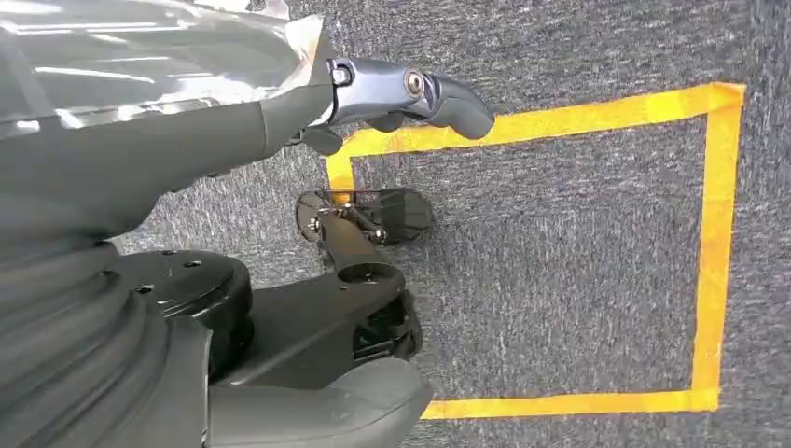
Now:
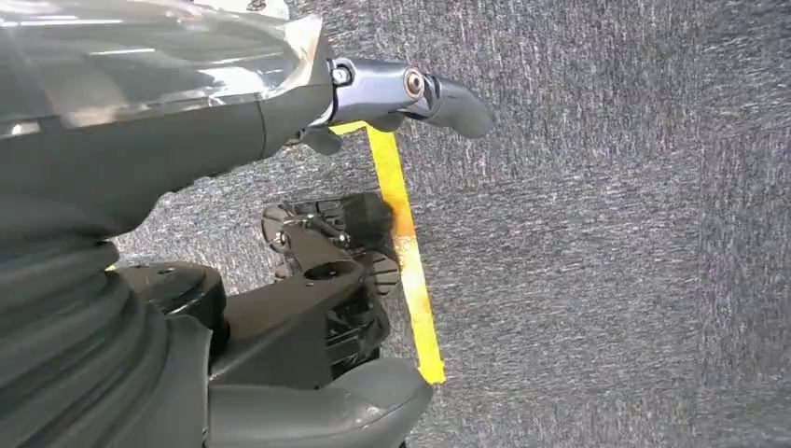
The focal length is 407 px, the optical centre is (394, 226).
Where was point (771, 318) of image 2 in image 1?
out of view
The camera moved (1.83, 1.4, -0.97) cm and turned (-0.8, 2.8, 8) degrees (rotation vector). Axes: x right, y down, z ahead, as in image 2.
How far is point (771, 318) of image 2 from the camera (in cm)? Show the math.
Same point in image 1: out of view, so can't triangulate
Depth by eye ≈ 64.4 cm
